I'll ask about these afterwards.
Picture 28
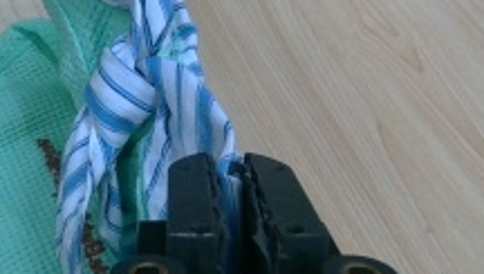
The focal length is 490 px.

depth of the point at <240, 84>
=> approx. 24.2 centimeters
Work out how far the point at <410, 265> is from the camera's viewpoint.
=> approx. 22.5 centimeters
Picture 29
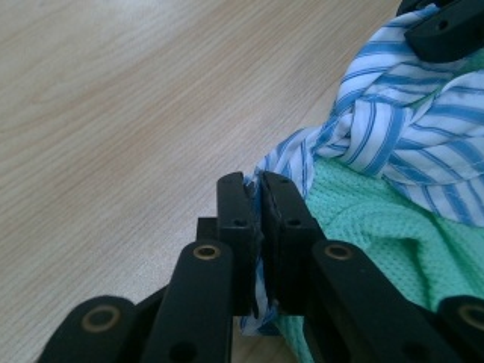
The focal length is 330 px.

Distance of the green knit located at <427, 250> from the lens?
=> approx. 10.4 centimeters
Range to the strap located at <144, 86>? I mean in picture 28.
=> approx. 10.1 centimeters
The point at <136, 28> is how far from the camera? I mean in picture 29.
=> approx. 16.4 centimeters
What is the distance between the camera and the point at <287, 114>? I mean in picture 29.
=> approx. 15.4 centimeters
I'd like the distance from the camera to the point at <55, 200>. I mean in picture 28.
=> approx. 17.9 centimeters
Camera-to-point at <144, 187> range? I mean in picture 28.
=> approx. 10.0 centimeters
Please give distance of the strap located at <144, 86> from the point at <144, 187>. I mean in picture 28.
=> approx. 2.1 centimeters
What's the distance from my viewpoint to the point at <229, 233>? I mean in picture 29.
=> approx. 7.6 centimeters
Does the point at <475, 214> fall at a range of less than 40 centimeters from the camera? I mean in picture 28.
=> yes
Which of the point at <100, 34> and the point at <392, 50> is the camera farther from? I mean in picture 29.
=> the point at <100, 34>
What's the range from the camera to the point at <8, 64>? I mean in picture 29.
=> approx. 14.9 centimeters
